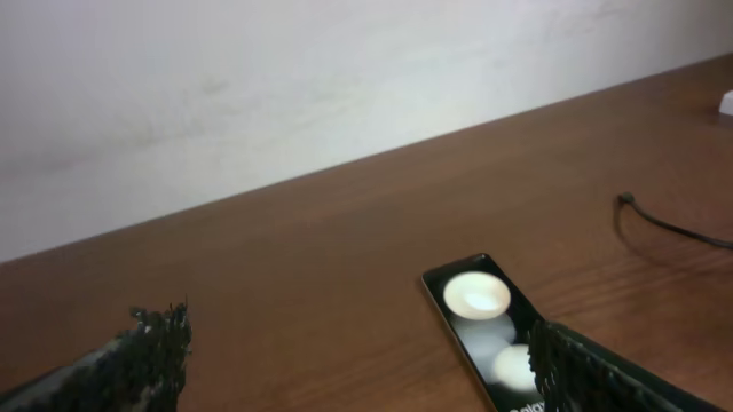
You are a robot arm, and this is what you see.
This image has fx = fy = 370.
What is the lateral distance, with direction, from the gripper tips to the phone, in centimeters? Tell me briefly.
Close to 10.1 cm right.
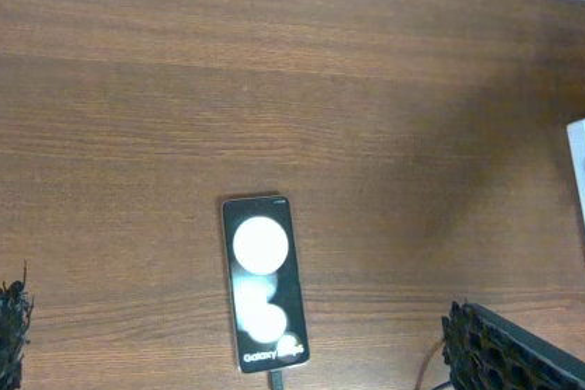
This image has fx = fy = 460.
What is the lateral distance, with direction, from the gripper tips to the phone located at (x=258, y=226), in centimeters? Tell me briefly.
Close to 1.4 cm right.
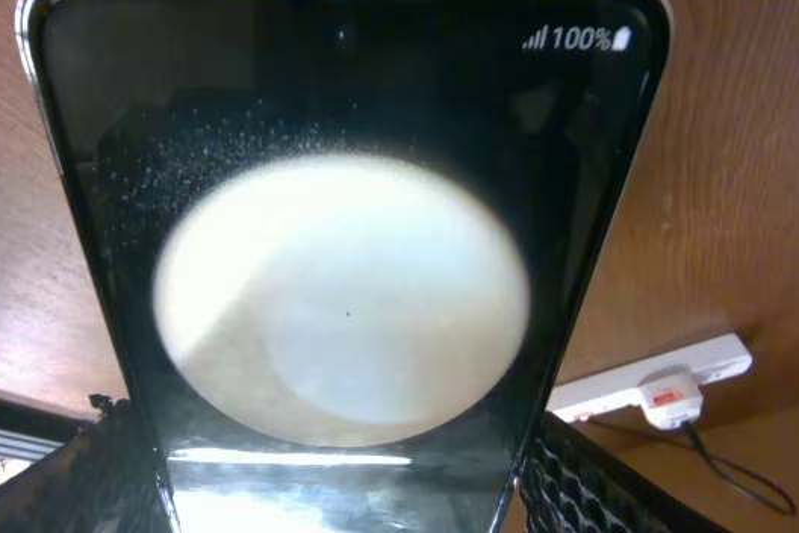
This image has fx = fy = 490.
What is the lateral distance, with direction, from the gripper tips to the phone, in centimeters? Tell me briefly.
Close to 1.6 cm right.
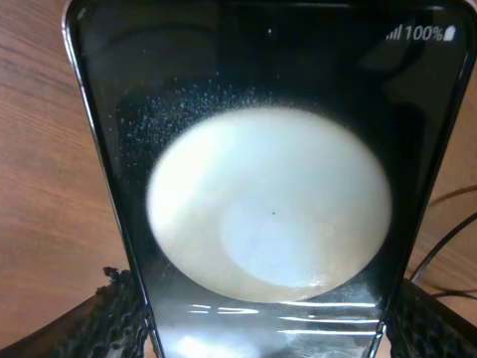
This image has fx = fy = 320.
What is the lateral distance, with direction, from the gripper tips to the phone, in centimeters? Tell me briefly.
Close to 1.8 cm right.
